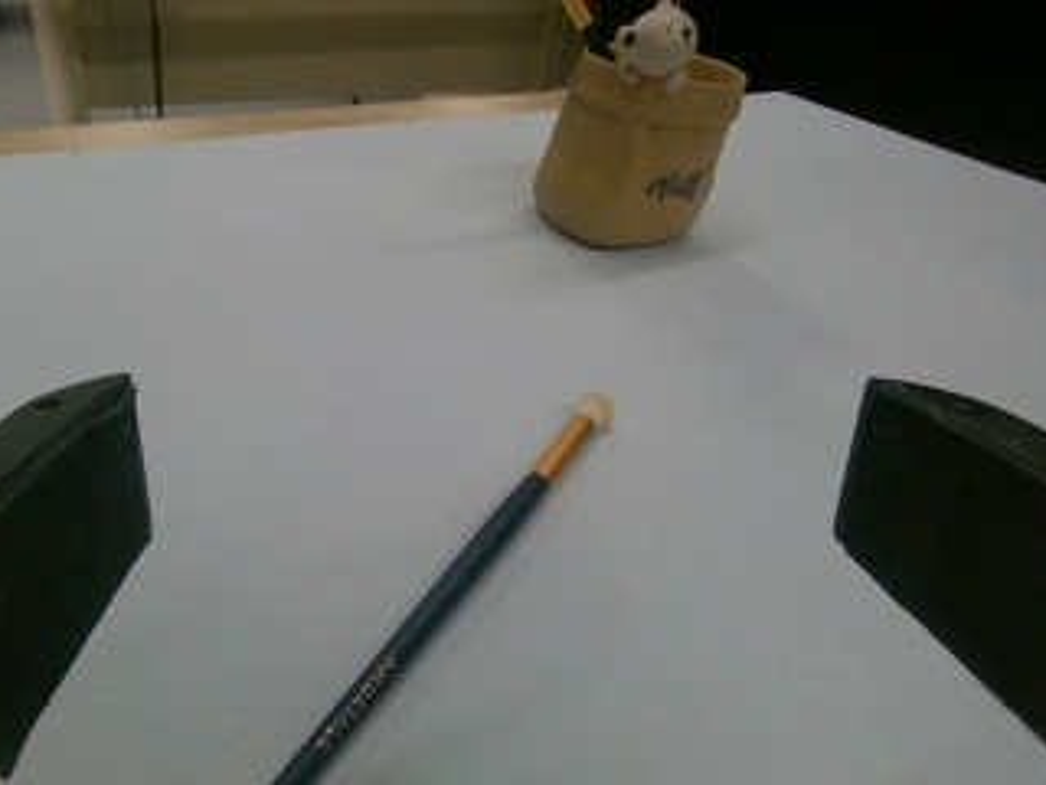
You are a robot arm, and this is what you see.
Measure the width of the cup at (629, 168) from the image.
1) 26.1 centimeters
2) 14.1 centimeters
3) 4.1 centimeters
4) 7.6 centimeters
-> 4
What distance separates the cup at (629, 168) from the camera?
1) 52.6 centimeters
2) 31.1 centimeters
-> 2
